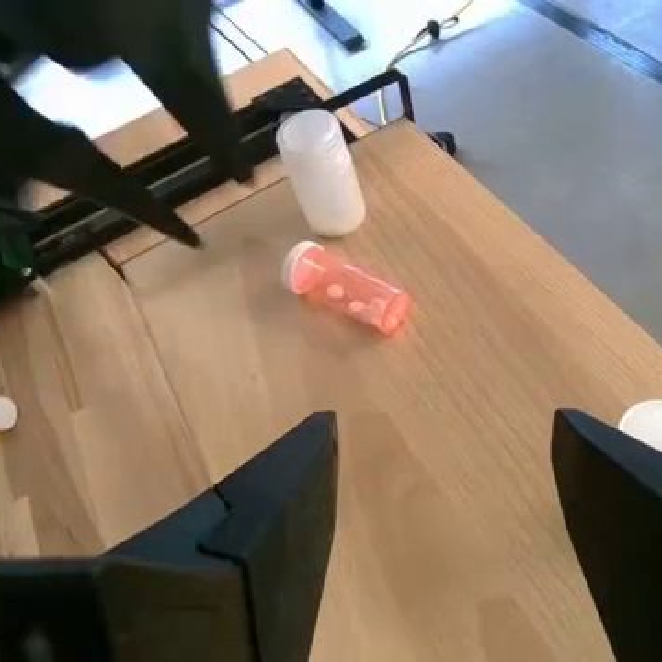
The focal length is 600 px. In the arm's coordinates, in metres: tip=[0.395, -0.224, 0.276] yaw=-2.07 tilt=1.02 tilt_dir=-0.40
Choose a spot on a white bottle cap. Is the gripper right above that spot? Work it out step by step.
White bottle cap: at (657, 422)
Spot straight below the gripper: (490, 605)
Gap right in the image ≈ 0.056 m
Gap up in the image ≈ 0.036 m
Image right, in the arm's axes = (cos(yaw), sin(yaw)) = (cos(-2.07), sin(-2.07)) = (-0.479, -0.878)
Image up, in the arm's axes = (-sin(yaw), cos(yaw)) = (0.878, -0.479)
Move = gap right × image right + gap up × image up = 0.056 × (-0.479, -0.878) + 0.036 × (0.878, -0.479) = (0.005, -0.066) m
Goal = tip + move = (0.395, -0.224) + (0.005, -0.066) = (0.400, -0.290) m
Length of the move = √(0.005² + (-0.066)²) = 0.066 m
Lined up (within 0.02 m)? 0.066 ≥ 0.02, so no
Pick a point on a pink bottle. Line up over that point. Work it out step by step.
Pink bottle: at (319, 274)
Spot straight below the gripper: (490, 605)
Gap right in the image ≈ -0.075 m
Gap up in the image ≈ 0.163 m
Image right, in the arm's axes = (cos(yaw), sin(yaw)) = (cos(-2.07), sin(-2.07)) = (-0.479, -0.878)
Image up, in the arm's axes = (-sin(yaw), cos(yaw)) = (0.878, -0.479)
Move = gap right × image right + gap up × image up = -0.075 × (-0.479, -0.878) + 0.163 × (0.878, -0.479) = (0.179, -0.012) m
Goal = tip + move = (0.395, -0.224) + (0.179, -0.012) = (0.574, -0.236) m
Length of the move = √(0.179² + (-0.012)²) = 0.179 m
Lined up already (within 0.02 m)? 0.179 ≥ 0.02, so no
